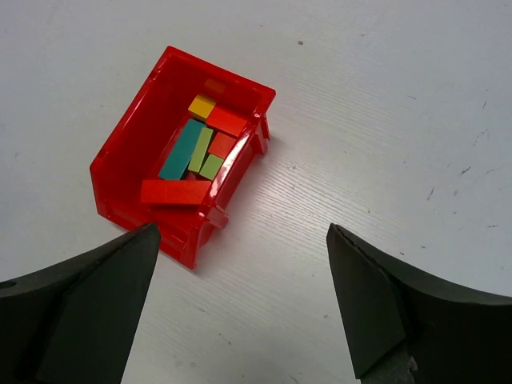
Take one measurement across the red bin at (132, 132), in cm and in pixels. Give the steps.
True size ~ 12.7 cm
Edges: (124, 114), (238, 183)
Apparent size = sqrt((238 - 124)**2 + (183 - 114)**2) = 133 px
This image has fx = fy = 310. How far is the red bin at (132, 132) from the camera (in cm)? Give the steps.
Depth = focal length * true size / apparent size = 310 * 12.7 / 133 = 29.6 cm
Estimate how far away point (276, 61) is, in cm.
37.4
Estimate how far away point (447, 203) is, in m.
0.32
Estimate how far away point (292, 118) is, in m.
0.36
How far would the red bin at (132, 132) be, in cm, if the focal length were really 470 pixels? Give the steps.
Depth = focal length * true size / apparent size = 470 * 12.7 / 133 = 44.9 cm
